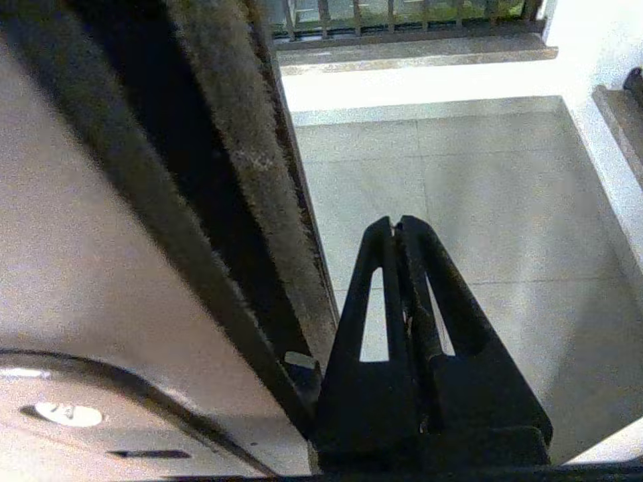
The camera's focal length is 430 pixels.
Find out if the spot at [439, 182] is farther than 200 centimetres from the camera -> No.
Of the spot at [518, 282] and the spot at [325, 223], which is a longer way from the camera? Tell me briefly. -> Probably the spot at [325, 223].
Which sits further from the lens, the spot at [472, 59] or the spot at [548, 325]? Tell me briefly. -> I'd go with the spot at [472, 59].
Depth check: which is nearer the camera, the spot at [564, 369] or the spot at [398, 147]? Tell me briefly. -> The spot at [564, 369] is nearer the lens.
